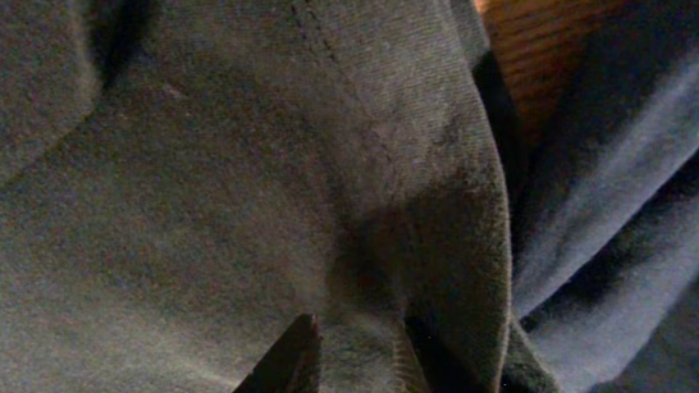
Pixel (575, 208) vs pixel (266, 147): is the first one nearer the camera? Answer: Yes
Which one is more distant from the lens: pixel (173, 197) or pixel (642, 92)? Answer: Pixel (173, 197)
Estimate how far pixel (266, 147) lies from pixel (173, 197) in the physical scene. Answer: 2.9 cm
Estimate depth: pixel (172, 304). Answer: 11.6 cm
